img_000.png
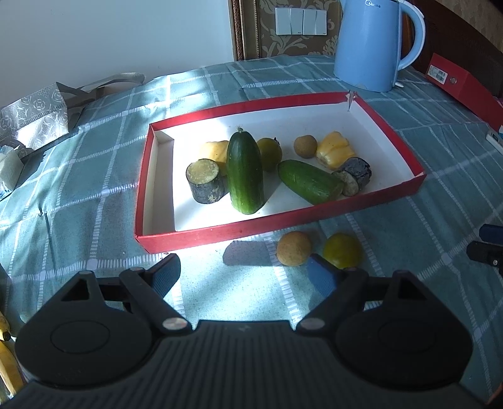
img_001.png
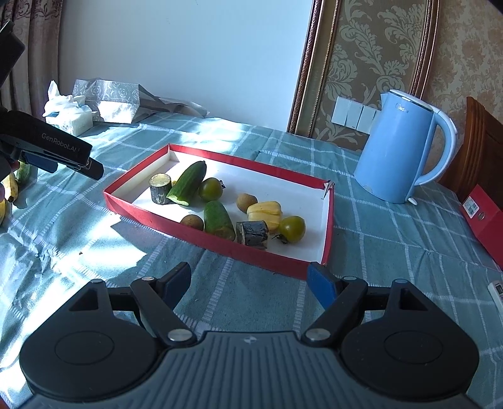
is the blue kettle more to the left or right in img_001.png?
right
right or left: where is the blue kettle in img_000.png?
right
